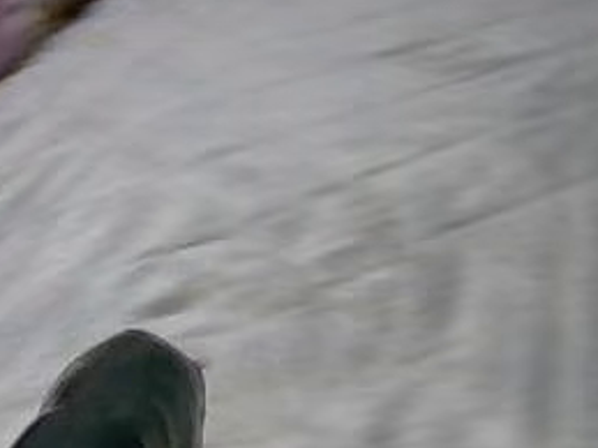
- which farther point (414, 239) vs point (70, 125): point (70, 125)
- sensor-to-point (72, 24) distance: 39.3 inches
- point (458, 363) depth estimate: 18.7 inches
